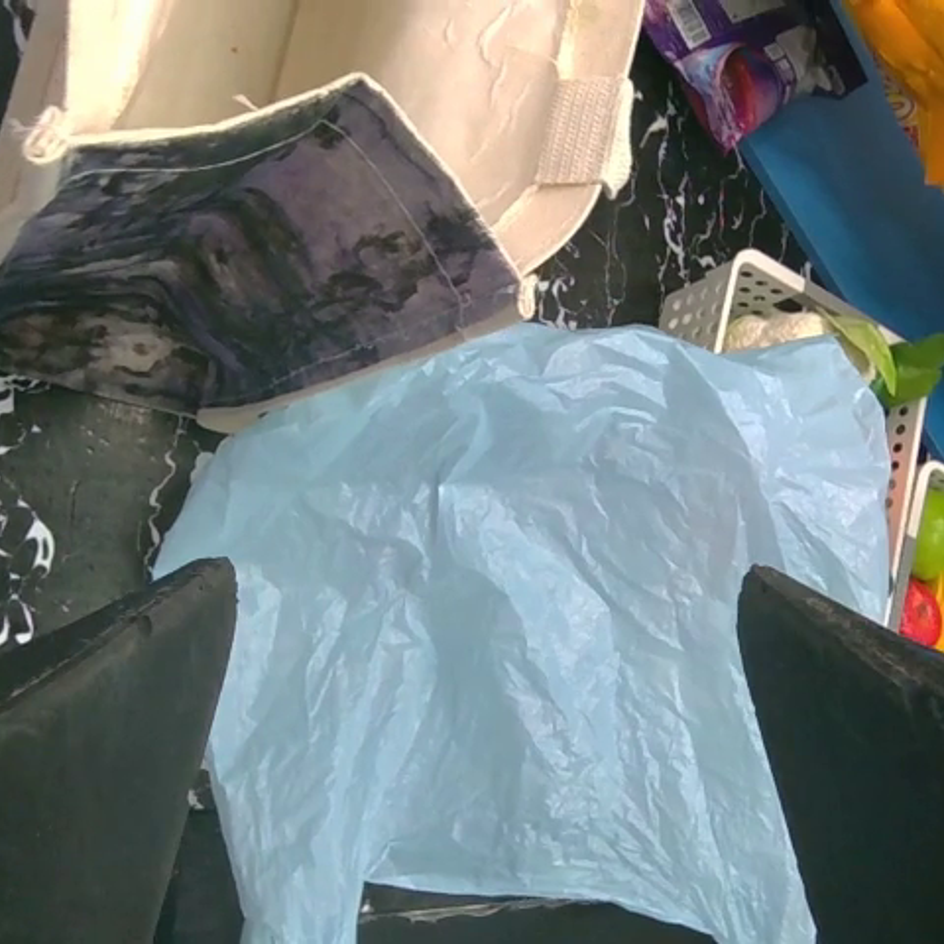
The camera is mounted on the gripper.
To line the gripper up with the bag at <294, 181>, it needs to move 0.06 m left.
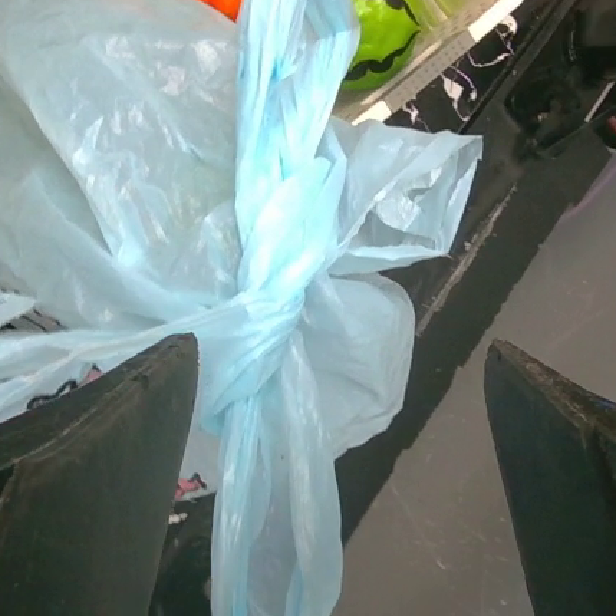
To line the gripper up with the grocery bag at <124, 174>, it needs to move 0.07 m left.
